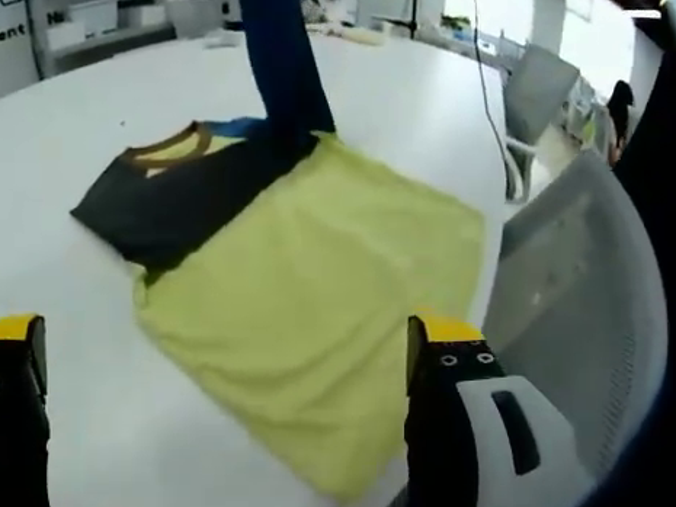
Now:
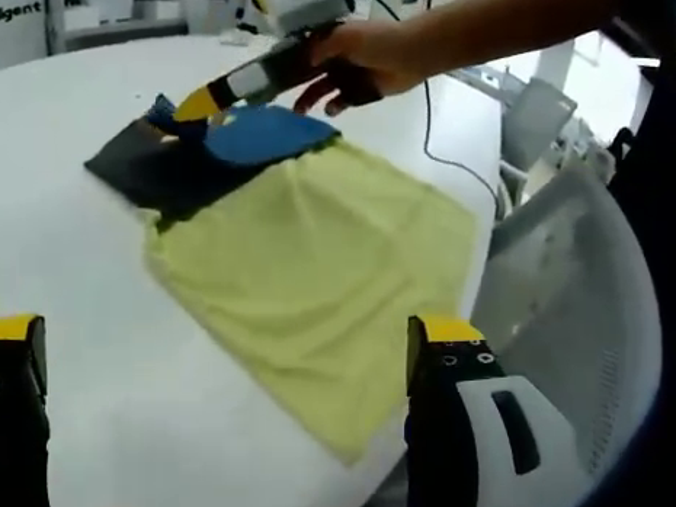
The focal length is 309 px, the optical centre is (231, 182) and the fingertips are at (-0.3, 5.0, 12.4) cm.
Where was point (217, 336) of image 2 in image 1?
[212, 396]
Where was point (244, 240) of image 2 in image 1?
[236, 284]
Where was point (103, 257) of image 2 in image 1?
[97, 317]
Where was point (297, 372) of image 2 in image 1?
[293, 425]
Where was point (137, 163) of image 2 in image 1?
[124, 206]
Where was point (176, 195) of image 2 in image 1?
[164, 239]
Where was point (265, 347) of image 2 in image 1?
[260, 402]
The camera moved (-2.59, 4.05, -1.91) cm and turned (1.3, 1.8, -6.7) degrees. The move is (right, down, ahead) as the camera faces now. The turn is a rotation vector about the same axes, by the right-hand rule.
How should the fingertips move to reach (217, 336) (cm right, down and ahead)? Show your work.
In image 1: (212, 396)
Lens distortion: too large to triangulate
Depth: about 18.8 cm
Right of the camera: about -1.0 cm
Down from the camera: about 10.3 cm
From the fingertips = (right, down, depth) - fingertips = (-1.0, 10.3, 18.8) - (-0.3, 5.0, 12.4) = (-0.7, 5.3, 6.4) cm
Between the fingers? no
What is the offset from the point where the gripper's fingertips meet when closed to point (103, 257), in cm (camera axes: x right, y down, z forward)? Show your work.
In image 1: (97, 317)
Lens distortion: too large to triangulate
Depth: about 23.3 cm
Right of the camera: about -10.5 cm
Down from the camera: about 6.2 cm
From the fingertips = (right, down, depth) - fingertips = (-10.5, 6.2, 23.3) - (-0.3, 5.0, 12.4) = (-10.2, 1.2, 10.9) cm
Between the fingers? no
